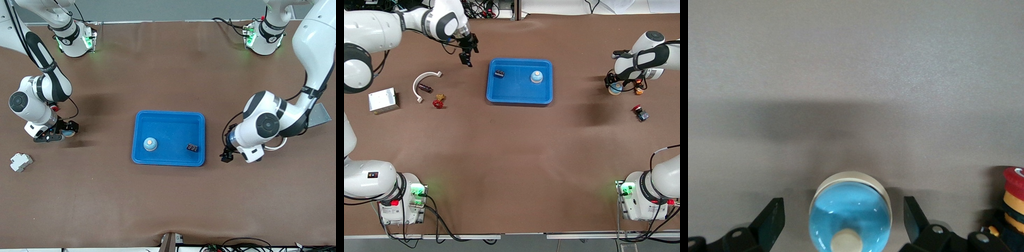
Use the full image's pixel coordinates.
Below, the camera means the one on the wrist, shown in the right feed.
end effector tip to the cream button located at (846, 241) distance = 5 cm.
